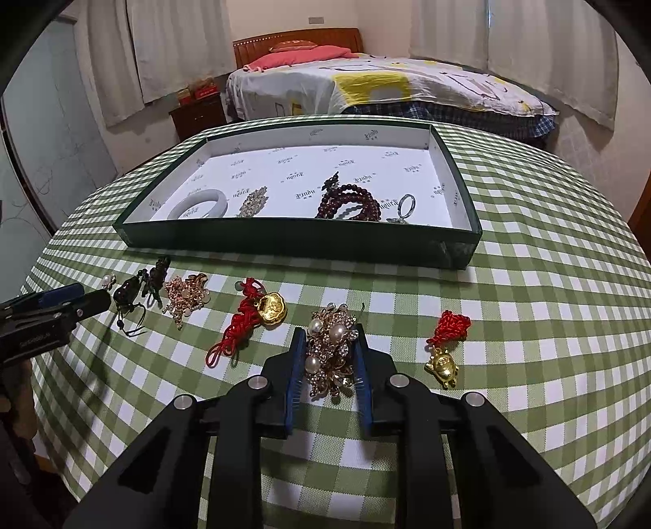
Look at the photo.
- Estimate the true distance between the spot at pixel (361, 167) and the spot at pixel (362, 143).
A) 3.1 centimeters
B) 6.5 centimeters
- B)
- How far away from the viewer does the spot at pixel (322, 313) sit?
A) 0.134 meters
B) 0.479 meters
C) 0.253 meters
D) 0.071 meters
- A)
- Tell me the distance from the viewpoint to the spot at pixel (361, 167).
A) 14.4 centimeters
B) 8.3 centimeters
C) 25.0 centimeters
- C)
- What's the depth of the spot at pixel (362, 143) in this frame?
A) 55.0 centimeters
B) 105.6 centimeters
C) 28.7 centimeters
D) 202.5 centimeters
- C)
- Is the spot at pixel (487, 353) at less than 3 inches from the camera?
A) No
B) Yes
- A)
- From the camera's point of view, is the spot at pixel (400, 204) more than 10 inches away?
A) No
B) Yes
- A)
